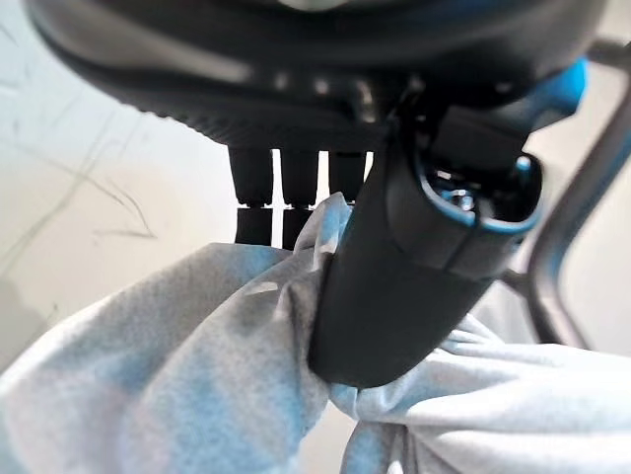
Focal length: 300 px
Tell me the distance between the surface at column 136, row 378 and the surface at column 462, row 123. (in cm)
11.6 centimeters.
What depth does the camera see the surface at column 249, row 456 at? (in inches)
3.6 inches.
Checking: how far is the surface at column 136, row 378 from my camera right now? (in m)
0.096 meters.
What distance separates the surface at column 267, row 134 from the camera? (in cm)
7.4 centimeters.
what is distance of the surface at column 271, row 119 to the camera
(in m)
0.062 meters.
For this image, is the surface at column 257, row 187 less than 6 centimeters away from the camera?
No.
